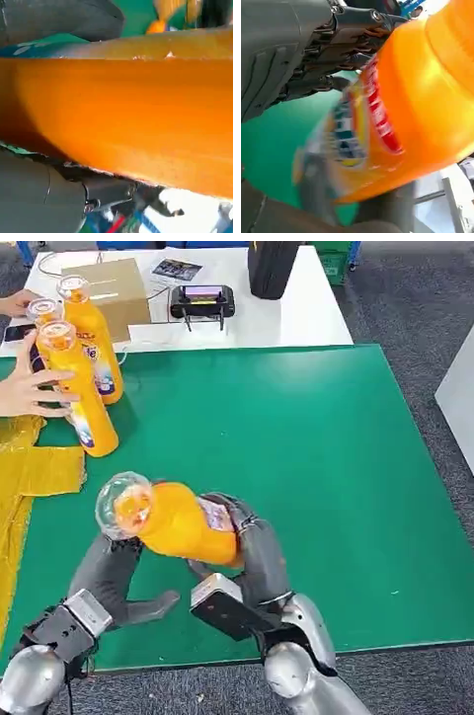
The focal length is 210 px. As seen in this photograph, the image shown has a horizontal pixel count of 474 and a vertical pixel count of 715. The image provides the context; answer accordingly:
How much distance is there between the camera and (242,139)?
356mm

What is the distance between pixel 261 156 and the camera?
366mm

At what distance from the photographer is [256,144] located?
37.1cm

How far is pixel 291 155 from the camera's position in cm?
41.7

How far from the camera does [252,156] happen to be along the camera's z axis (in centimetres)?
35.5
